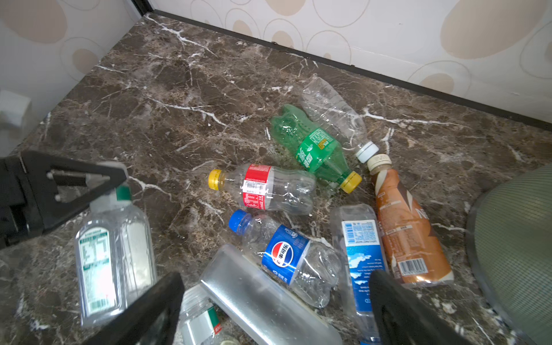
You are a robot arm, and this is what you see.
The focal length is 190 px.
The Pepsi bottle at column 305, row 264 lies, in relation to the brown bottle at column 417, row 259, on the left side of it in the image.
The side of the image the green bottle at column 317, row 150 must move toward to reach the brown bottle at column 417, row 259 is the right.
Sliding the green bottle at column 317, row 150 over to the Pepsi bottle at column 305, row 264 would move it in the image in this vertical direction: down.
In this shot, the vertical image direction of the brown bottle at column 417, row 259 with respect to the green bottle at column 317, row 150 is down.
